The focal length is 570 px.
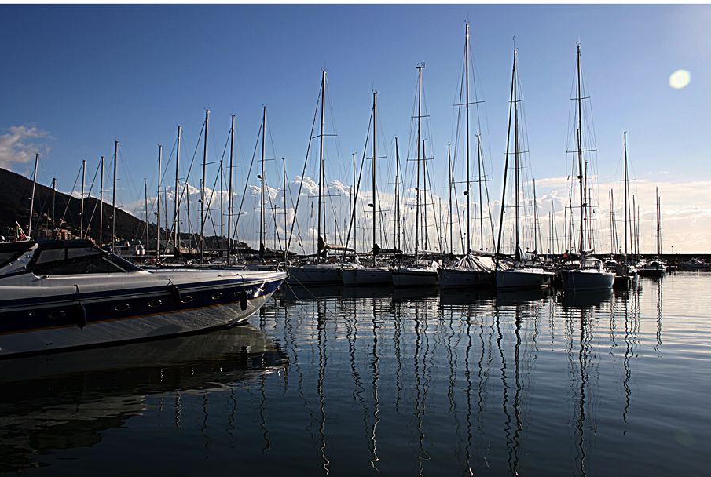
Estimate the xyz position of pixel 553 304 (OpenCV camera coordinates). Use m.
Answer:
(9.28, 3.08, 26.85)

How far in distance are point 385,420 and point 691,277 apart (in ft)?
213

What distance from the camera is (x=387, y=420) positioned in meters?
7.27

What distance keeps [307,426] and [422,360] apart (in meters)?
4.81

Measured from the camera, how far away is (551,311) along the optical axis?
23031mm

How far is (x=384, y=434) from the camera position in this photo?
22.0ft

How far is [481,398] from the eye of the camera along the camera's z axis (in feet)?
27.6

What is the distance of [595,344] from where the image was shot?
13733 millimetres

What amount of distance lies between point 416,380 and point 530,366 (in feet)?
8.42

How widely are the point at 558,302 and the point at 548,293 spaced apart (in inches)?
325

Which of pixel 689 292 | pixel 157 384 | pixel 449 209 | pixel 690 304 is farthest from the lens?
pixel 449 209

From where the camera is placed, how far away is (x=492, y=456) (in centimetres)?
600

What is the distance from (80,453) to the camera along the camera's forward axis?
616 cm

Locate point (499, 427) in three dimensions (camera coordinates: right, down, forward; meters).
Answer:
(1.76, 2.32, 6.96)

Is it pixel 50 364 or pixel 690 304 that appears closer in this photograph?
pixel 50 364

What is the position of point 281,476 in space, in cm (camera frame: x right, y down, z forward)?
(-71, 231, 547)

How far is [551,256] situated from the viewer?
214ft

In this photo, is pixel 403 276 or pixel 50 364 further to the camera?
pixel 403 276

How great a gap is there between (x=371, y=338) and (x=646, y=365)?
6307 millimetres

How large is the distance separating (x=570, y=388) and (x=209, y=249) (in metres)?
40.9

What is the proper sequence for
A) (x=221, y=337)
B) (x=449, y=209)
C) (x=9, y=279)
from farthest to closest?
(x=449, y=209), (x=221, y=337), (x=9, y=279)

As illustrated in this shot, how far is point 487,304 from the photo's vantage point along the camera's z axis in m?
26.1

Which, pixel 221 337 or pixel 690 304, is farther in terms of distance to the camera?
pixel 690 304
